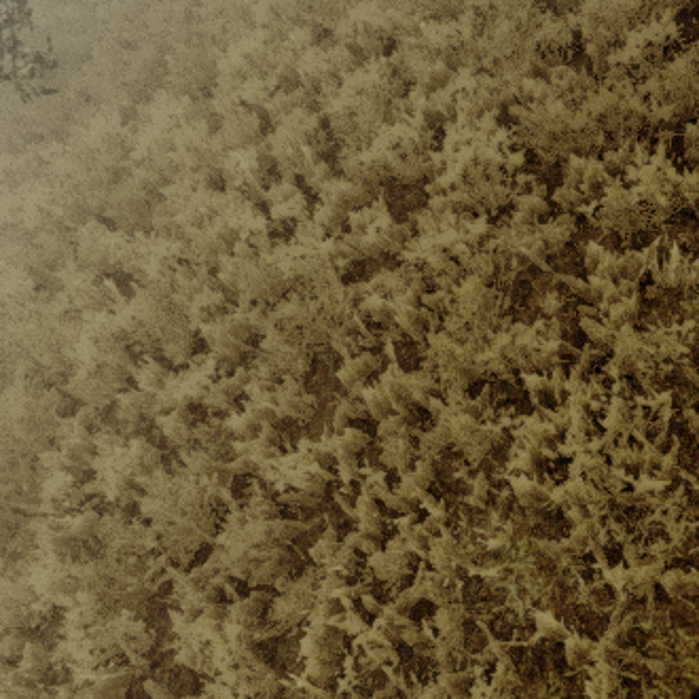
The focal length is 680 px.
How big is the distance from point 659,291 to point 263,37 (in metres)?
5.39

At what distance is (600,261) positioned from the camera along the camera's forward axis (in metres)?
4.46

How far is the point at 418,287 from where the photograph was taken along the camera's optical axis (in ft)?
16.7

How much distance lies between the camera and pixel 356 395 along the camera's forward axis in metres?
4.97

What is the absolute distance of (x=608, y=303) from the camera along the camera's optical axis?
438cm

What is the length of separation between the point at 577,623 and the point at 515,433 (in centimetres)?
106

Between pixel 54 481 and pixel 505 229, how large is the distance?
14.2 ft

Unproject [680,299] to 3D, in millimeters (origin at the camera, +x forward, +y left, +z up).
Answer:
(4324, -2162, 338)

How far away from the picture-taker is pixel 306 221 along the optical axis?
6196mm

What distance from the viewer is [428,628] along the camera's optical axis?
13.7ft

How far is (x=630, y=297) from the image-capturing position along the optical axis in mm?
4469

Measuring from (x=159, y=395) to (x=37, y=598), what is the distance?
180cm

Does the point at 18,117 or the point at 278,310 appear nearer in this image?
the point at 278,310

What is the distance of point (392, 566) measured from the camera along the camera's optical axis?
13.7 feet

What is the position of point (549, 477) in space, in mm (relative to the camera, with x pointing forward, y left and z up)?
(4249, -1244, -771)

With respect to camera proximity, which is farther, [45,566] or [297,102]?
[297,102]

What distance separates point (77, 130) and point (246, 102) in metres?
2.24

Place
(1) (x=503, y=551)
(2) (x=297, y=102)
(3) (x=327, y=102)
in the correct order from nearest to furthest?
(1) (x=503, y=551)
(3) (x=327, y=102)
(2) (x=297, y=102)

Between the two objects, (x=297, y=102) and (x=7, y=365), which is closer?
(x=7, y=365)

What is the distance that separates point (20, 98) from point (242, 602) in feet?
29.4

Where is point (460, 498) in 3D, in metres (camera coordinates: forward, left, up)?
(4.50, -0.73, -0.95)

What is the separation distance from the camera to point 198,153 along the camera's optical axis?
7273 mm

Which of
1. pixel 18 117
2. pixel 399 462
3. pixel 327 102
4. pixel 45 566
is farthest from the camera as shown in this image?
pixel 18 117
